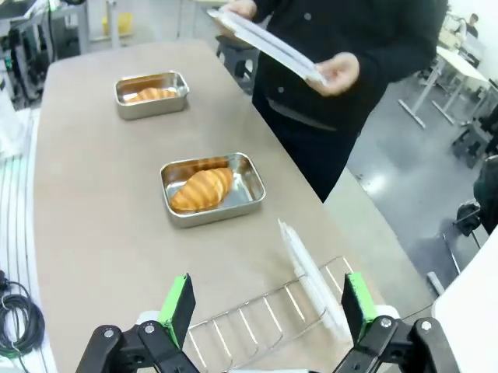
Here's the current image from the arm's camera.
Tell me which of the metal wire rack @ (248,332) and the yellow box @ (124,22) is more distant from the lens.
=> The yellow box
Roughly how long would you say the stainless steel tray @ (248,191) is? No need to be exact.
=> 19 cm
